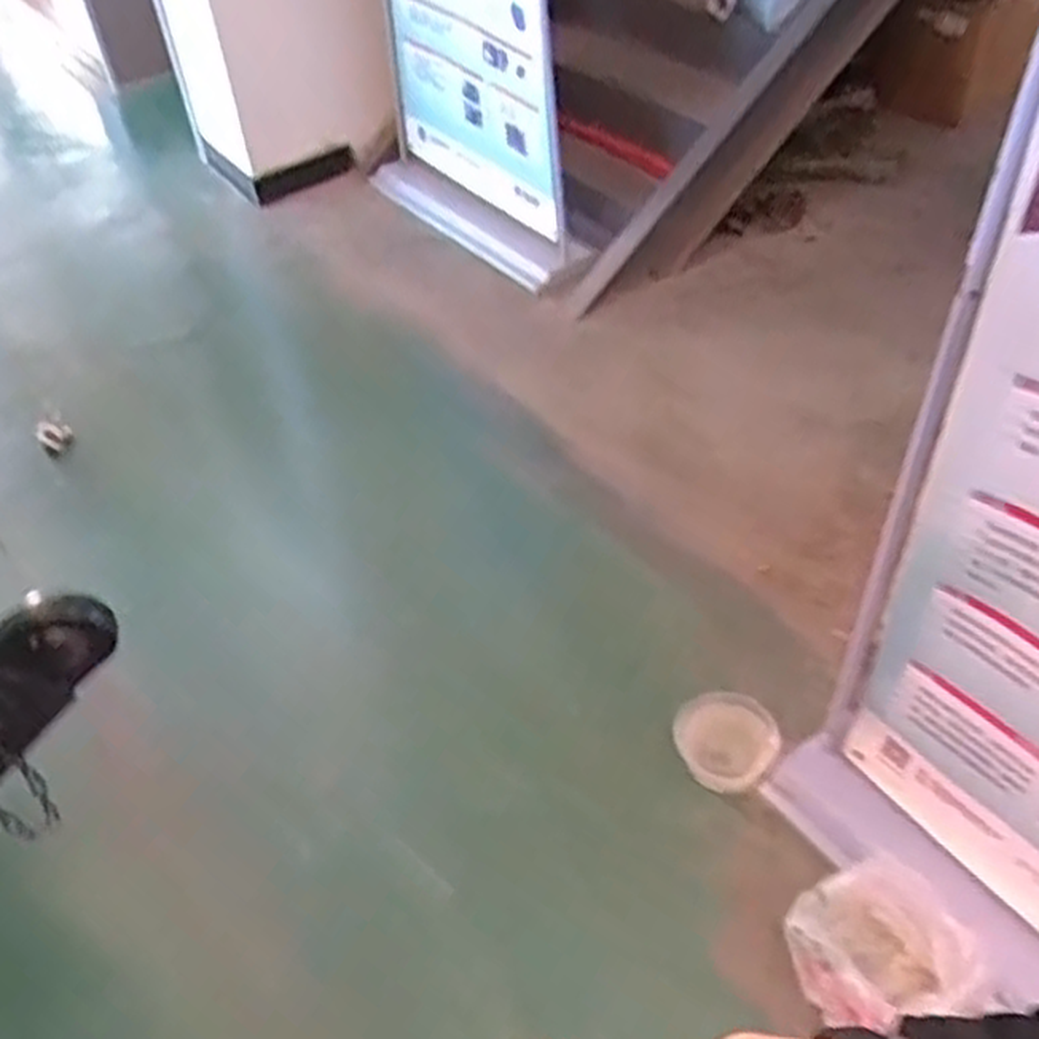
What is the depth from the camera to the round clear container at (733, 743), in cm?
169.2
